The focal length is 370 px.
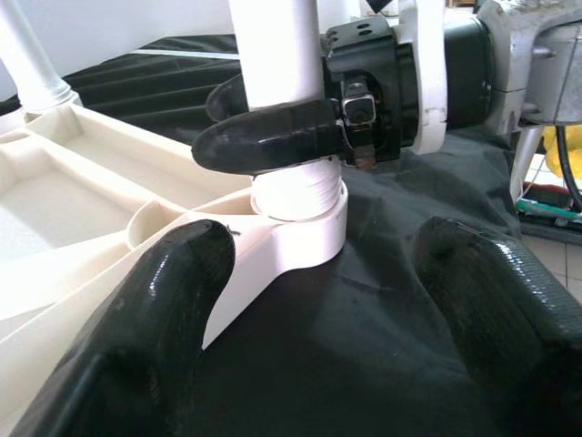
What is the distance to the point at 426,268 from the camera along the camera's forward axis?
0.310ft

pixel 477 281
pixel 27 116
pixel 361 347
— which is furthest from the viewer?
pixel 27 116

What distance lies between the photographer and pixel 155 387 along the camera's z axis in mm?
61

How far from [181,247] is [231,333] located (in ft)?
0.440

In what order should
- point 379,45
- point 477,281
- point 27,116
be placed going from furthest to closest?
point 27,116
point 379,45
point 477,281

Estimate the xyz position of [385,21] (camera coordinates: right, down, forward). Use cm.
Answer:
(3.8, -8.4, 15.3)

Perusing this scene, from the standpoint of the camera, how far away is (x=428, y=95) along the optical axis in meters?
0.145

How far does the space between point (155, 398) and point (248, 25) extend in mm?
135

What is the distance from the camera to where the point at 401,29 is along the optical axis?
0.478 feet

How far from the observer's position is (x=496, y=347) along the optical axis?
0.217ft

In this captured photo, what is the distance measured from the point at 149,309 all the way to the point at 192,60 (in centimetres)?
60.5

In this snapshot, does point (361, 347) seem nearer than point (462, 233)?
No

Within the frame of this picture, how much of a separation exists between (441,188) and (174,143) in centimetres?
21.1

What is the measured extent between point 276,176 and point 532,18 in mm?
120

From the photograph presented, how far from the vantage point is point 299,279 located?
0.224 meters

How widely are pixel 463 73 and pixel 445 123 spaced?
2.0 cm

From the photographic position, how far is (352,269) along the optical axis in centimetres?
22.7

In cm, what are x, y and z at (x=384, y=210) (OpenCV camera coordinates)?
(6.6, -0.7, 26.7)

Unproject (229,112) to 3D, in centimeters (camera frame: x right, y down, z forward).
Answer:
(-3.5, -5.8, 19.9)

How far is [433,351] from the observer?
179mm

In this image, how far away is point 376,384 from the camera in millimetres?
171

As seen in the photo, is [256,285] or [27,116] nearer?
[256,285]
